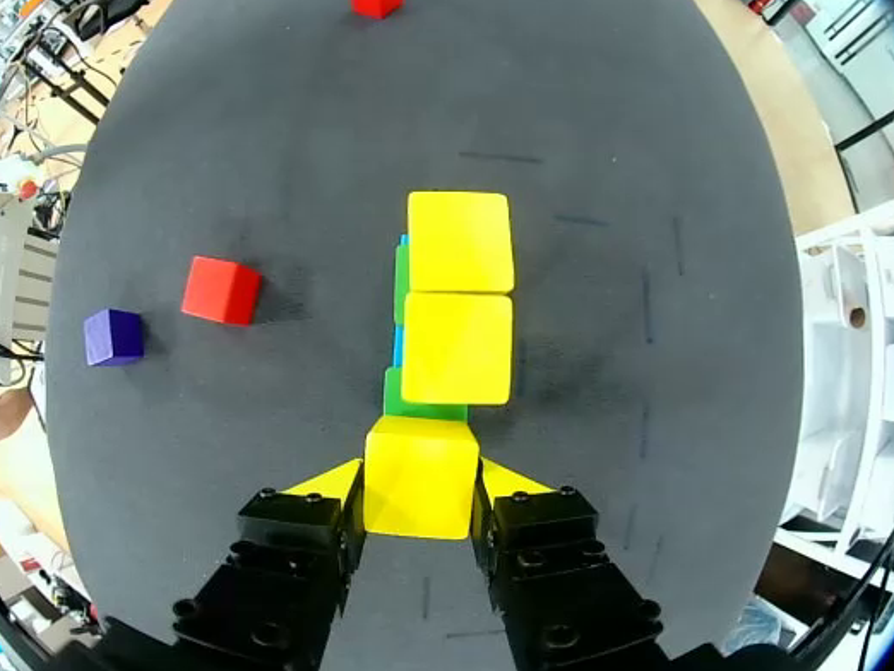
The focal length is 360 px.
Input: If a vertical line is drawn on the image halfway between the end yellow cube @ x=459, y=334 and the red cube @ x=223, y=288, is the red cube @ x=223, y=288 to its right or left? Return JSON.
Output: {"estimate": "left"}
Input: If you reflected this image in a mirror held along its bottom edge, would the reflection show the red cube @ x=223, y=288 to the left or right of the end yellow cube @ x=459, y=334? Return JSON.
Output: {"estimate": "left"}
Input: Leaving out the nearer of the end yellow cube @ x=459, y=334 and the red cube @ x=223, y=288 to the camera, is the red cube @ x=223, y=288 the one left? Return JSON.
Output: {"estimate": "yes"}
